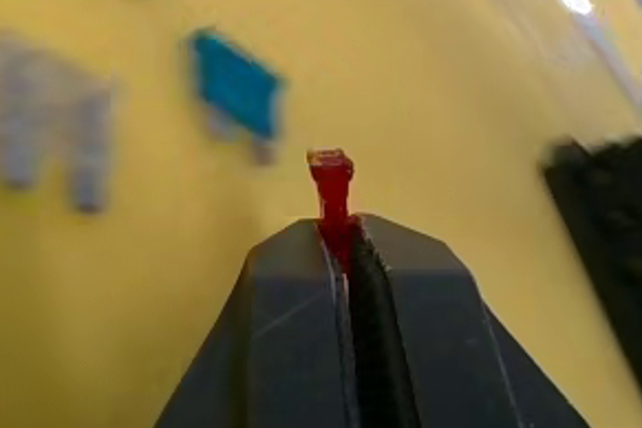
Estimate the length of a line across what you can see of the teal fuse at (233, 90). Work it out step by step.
Physical size ≈ 2.1 cm
Edges: (194, 59), (279, 127)
Size in pixels = √((279 - 194)² + (127 - 59)²) = 109 px
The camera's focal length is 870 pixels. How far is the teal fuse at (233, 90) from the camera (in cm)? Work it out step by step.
Depth = focal length × physical size / size in pixels = 870 × 2.1 / 109 = 16.8 cm
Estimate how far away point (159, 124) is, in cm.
13.7
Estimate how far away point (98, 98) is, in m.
0.129
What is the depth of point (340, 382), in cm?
6.7
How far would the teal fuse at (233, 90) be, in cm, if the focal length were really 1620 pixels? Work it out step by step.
Depth = focal length × physical size / size in pixels = 1620 × 2.1 / 109 = 31.2 cm
